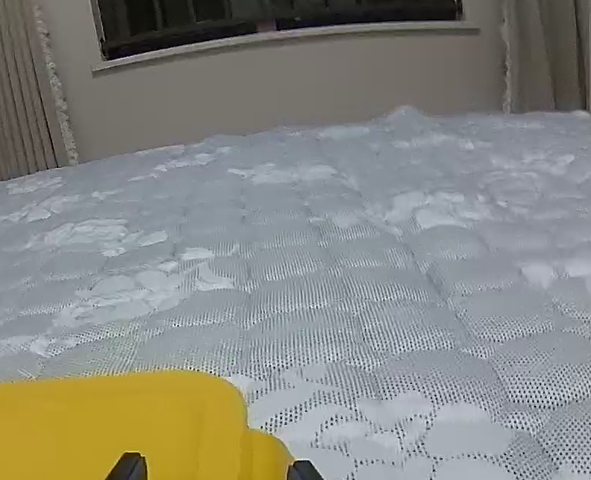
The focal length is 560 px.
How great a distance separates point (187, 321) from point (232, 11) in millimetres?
1866

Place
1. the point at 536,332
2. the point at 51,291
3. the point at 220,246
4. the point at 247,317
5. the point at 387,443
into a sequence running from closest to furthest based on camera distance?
the point at 387,443
the point at 536,332
the point at 247,317
the point at 51,291
the point at 220,246

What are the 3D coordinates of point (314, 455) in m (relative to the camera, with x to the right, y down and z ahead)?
(0.010, 0.098, 0.246)

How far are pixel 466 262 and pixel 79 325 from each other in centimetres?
31.0

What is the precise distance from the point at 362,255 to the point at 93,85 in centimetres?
177.6

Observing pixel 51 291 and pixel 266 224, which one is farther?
pixel 266 224

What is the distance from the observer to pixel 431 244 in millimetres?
485

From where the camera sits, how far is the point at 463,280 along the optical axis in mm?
414

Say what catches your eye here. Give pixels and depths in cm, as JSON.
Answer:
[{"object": "bed", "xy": [440, 254], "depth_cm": 46.4}]

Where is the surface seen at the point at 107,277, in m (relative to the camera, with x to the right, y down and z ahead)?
(-0.172, 0.032, 0.501)

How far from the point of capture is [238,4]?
2.006 metres

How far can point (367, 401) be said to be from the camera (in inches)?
11.23

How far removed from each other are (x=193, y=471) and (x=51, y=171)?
114.5 cm

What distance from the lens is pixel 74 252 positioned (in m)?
0.584

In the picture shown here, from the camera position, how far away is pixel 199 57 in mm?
1963

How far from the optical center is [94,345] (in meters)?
0.375

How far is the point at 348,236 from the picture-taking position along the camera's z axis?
1.740 feet

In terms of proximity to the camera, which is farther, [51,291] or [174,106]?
[174,106]
